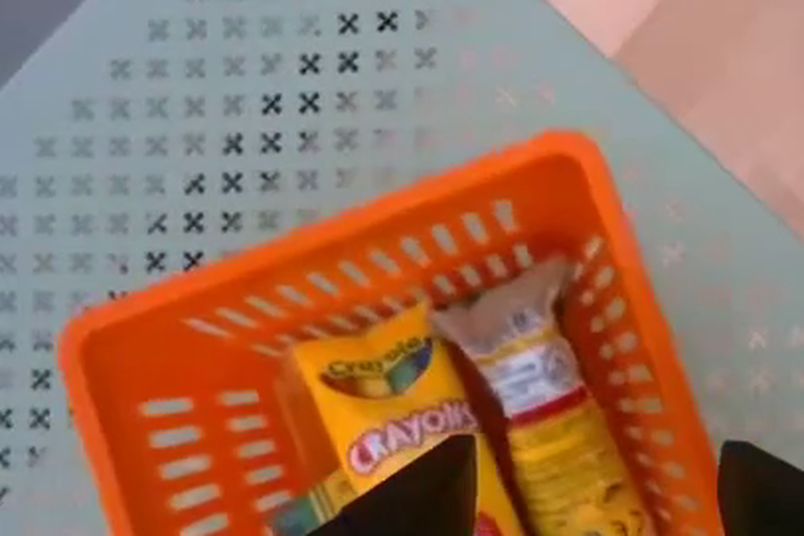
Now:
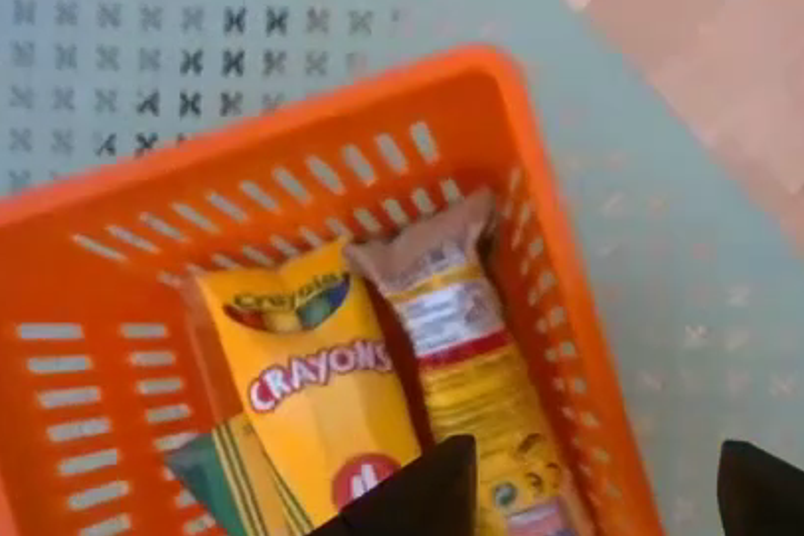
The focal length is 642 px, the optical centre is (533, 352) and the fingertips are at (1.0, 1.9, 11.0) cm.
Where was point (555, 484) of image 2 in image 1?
[639, 531]
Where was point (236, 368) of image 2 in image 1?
[334, 433]
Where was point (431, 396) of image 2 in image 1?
[521, 453]
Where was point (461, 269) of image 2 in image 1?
[542, 332]
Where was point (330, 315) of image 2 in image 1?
[418, 378]
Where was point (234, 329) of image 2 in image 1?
[330, 396]
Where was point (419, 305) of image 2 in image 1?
[505, 367]
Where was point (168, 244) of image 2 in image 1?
[267, 319]
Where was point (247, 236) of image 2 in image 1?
[337, 307]
